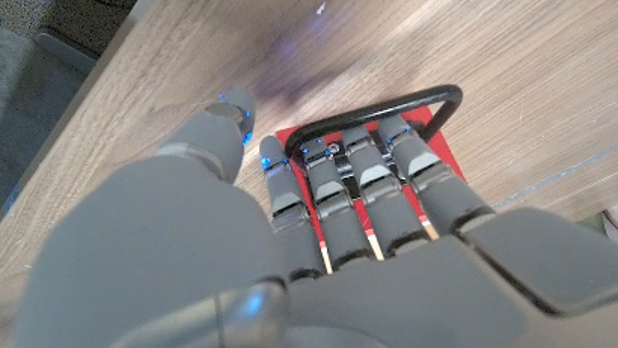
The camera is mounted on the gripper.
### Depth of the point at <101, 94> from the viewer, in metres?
0.194 metres

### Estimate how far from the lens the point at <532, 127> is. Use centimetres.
32.7 centimetres

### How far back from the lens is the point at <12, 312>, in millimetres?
395 millimetres

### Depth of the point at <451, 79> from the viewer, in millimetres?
249 millimetres

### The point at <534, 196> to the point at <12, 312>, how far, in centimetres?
68.9 centimetres

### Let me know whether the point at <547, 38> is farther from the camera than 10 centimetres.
Yes

